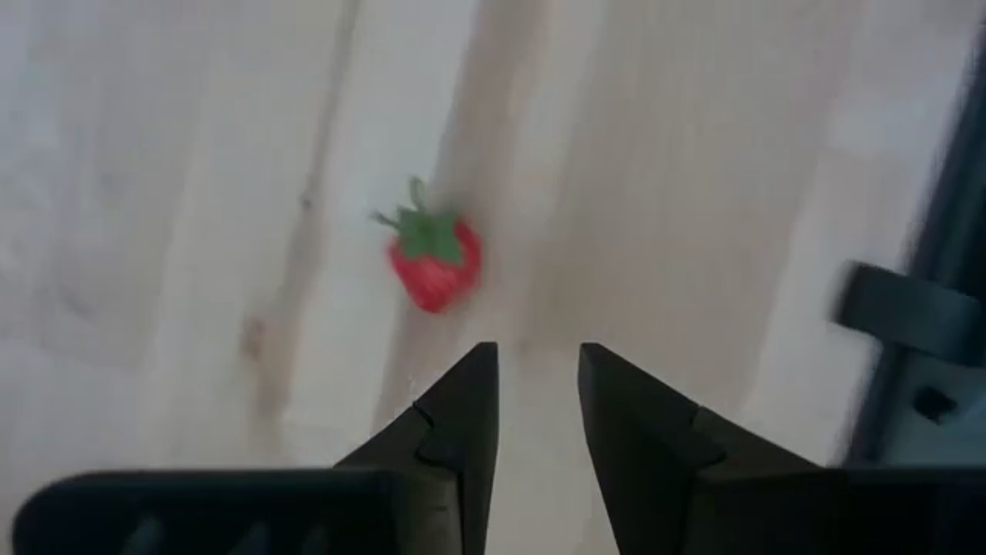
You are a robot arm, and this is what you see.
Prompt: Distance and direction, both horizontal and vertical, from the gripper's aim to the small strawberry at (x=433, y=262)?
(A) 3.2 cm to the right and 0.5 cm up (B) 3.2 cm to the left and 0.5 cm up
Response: B

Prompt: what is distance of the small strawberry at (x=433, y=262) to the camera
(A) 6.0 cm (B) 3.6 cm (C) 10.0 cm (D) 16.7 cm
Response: D

